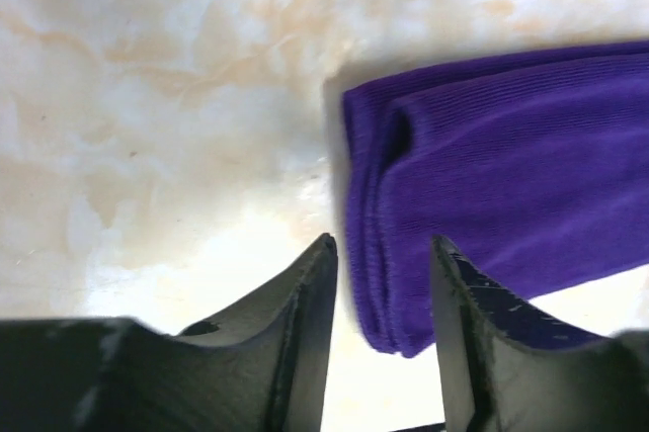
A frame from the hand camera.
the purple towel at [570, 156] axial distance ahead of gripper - 0.072 m.
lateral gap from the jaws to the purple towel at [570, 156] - 0.094 m to the right.
